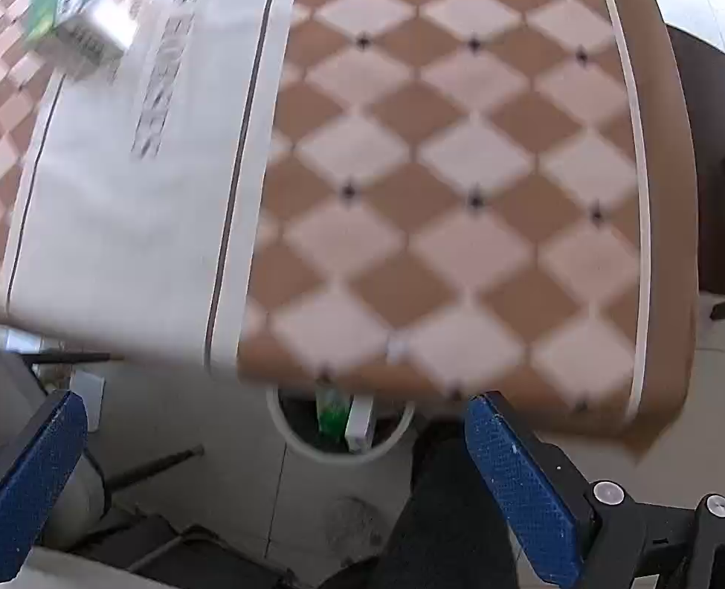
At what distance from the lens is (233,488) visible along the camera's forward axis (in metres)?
1.035

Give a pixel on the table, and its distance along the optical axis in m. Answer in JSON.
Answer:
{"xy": [465, 175], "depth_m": 0.284}

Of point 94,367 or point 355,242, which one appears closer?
point 355,242

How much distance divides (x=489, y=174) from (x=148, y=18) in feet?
1.159

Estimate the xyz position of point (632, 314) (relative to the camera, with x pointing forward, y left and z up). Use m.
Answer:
(0.257, -0.175, -0.015)

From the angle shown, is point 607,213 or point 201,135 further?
point 201,135

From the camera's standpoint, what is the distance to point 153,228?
31.8 cm

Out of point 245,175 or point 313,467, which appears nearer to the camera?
point 245,175

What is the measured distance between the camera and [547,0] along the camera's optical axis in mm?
283

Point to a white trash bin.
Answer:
(342,425)

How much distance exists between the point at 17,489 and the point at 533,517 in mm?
104

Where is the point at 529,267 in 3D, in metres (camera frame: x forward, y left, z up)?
(0.271, -0.105, 0.015)

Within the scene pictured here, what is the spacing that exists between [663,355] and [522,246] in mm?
124

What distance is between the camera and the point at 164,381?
3.582 feet

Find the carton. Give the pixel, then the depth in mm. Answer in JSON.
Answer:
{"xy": [82, 8], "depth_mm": 284}

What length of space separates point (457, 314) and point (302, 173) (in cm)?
13.9

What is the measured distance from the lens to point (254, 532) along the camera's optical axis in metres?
1.015

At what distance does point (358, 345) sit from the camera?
0.284 m

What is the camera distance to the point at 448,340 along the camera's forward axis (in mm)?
276

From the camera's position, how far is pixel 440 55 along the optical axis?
295 millimetres
